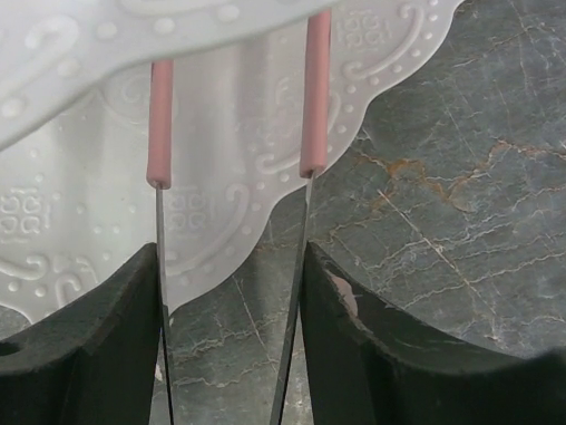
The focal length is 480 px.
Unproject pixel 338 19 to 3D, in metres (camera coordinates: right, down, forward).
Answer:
(0.022, -0.078, 0.195)

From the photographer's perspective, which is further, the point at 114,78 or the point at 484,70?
the point at 484,70

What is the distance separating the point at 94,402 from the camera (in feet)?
0.23

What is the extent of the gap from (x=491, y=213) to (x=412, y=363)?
169 mm

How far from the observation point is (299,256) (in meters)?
0.20

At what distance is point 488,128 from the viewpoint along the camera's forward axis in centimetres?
22.0

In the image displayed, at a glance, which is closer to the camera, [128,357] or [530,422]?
[530,422]

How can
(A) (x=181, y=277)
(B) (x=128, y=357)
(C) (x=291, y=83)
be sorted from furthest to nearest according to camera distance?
(C) (x=291, y=83) → (A) (x=181, y=277) → (B) (x=128, y=357)

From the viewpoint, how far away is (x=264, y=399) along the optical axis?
0.19 meters

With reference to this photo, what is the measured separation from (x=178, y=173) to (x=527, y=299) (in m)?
0.16

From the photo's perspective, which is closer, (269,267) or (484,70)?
(269,267)

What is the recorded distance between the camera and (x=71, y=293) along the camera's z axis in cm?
16.5

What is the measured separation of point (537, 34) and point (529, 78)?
0.02m

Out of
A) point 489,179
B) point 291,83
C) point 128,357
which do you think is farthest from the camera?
point 489,179

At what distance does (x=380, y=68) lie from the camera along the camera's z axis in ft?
0.61

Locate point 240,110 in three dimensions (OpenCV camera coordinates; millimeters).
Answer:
(-17, -40, 189)

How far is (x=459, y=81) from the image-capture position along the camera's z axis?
0.22 meters

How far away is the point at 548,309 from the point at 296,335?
0.365 ft

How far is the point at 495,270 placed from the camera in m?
0.22

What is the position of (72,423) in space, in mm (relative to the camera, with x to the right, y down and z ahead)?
(-28, 28, 62)

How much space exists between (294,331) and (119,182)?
0.09 m

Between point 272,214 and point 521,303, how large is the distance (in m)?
0.12

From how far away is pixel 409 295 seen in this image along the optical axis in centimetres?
20.8
